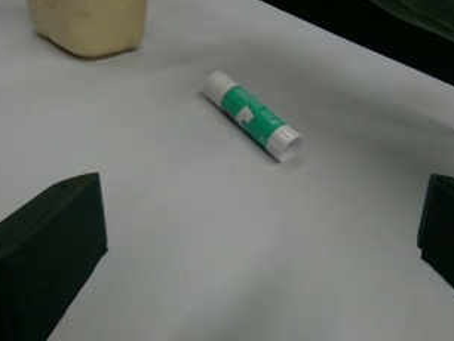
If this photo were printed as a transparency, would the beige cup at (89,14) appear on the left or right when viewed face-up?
Left.
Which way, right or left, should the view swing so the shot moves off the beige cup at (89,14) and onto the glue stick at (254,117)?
Right.
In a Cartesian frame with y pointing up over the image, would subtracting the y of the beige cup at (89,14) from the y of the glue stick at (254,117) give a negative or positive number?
Negative.
